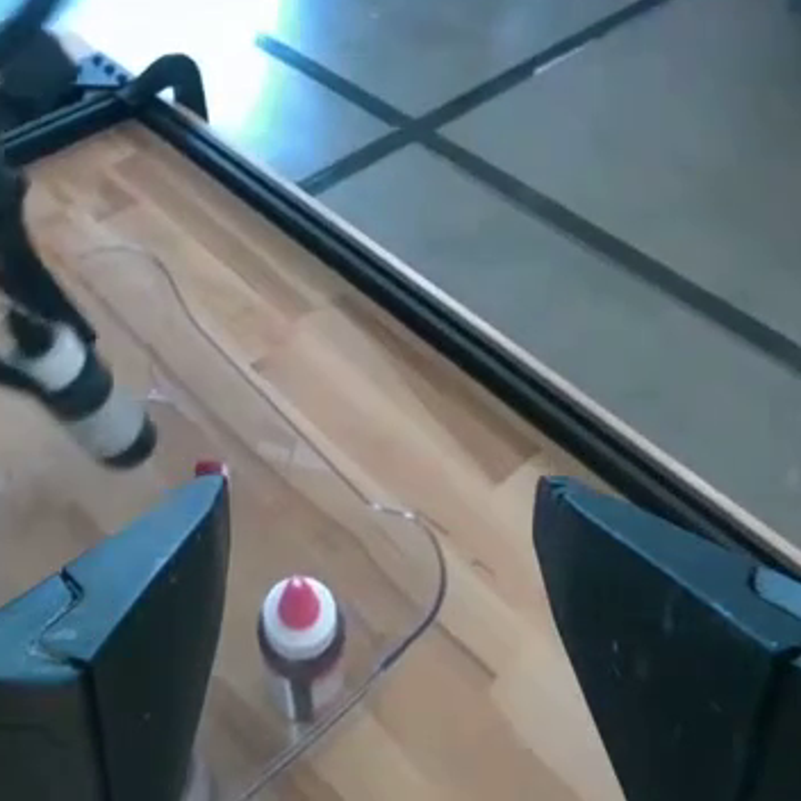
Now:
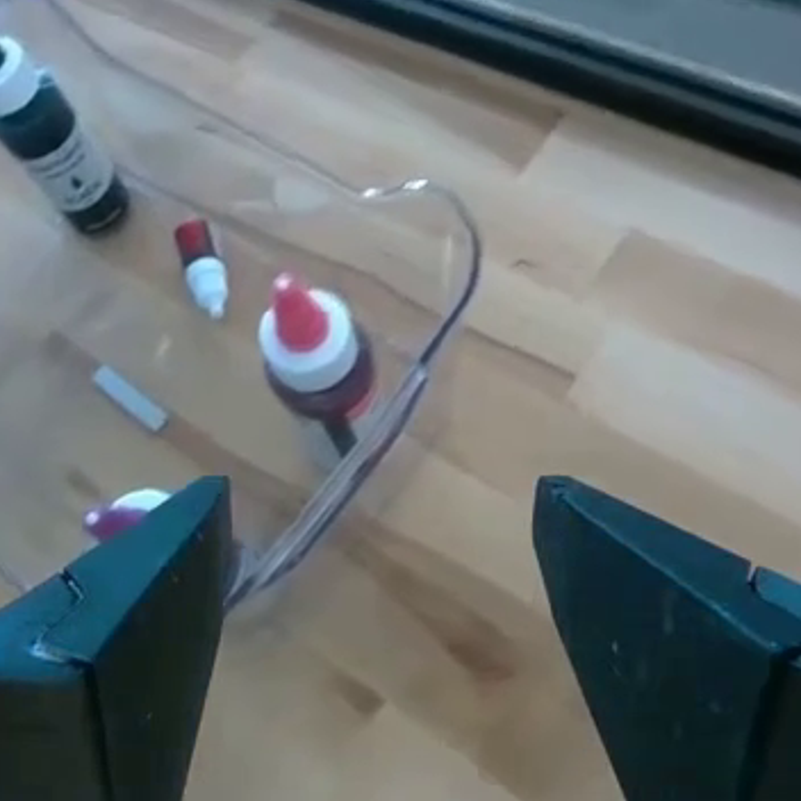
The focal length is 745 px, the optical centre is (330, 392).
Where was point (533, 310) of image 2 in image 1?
[477, 608]
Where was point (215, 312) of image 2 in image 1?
hidden
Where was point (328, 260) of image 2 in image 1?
[323, 514]
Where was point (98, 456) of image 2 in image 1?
hidden
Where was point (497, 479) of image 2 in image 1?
[413, 748]
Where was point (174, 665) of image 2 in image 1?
on the gripper
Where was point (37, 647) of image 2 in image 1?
on the gripper
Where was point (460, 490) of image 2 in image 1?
[380, 750]
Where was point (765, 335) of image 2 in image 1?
hidden
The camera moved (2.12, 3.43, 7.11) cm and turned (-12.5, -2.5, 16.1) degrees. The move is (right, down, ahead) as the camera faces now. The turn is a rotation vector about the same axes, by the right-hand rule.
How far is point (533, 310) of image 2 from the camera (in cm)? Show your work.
Same point in image 1: (477, 608)
Lens distortion: small
Without the rotation = (477, 608) rotated by (12.5, 2.5, -16.1) degrees = (536, 391)
Shift in y = 391 - 310 = 81 px
Pixels from centre = 391 - 392 = -1 px
Depth = (focal length * move down - pixels from centre * move ahead) / shift = (745 * 3.43 - (-1) * 7.11) / 81 = (2555.35 - (-7.11)) / 81 = 2562.46 / 81 = 31.6 cm
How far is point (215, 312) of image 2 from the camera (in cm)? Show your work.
Same point in image 1: hidden, so can't triangulate
Estimated depth ≈ 33.9 cm
